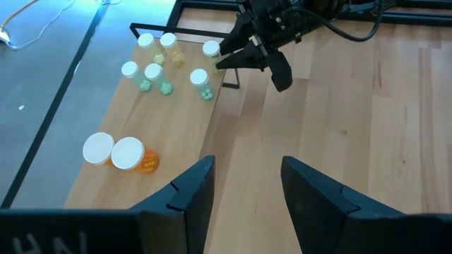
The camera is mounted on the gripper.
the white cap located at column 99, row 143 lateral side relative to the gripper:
left
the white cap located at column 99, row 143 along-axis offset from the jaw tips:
201 mm
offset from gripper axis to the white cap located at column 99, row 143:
194 mm left, 74 mm down
